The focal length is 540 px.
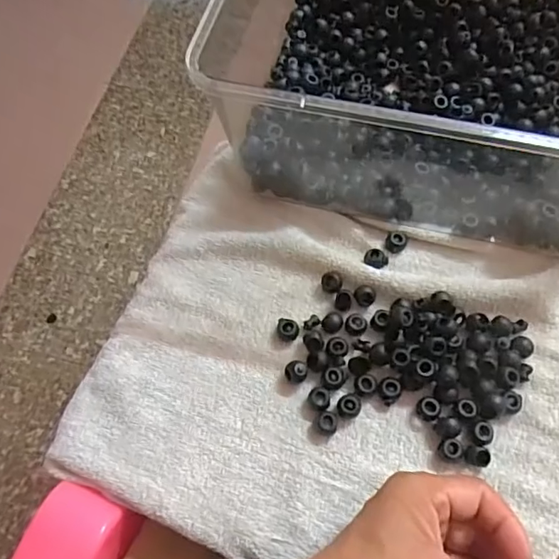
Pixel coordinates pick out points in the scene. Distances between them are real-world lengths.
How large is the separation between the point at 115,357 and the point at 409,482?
0.213 m

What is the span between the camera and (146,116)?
3.755 feet

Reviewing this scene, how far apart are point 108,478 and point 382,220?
26.5 cm

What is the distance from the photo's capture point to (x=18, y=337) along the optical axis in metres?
0.927

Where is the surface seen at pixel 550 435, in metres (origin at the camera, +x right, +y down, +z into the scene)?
(0.178, 0.102, 0.352)

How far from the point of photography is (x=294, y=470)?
13.53 inches

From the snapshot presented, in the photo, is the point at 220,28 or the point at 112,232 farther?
the point at 220,28

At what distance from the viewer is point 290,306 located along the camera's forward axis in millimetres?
396

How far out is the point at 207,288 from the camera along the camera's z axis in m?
0.404

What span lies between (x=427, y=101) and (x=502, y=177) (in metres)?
0.088

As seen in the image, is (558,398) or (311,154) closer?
(558,398)

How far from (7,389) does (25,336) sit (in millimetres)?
93

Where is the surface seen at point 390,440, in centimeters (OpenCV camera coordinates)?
(7.3, 10.6, 35.3)

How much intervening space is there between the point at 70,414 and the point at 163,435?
6.7 centimetres

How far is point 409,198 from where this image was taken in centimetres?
41.9

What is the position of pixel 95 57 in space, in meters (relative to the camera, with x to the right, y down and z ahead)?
(-0.503, -0.609, 1.469)

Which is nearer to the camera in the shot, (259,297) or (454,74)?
(259,297)

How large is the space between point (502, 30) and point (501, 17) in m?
0.015

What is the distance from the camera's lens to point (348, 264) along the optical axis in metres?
0.391

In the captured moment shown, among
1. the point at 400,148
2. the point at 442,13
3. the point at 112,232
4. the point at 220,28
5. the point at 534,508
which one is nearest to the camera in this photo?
the point at 534,508

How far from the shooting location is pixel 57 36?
56.40 inches

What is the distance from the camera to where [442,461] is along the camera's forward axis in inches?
13.63

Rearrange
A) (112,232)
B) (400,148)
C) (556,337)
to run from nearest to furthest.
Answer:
(556,337) < (400,148) < (112,232)
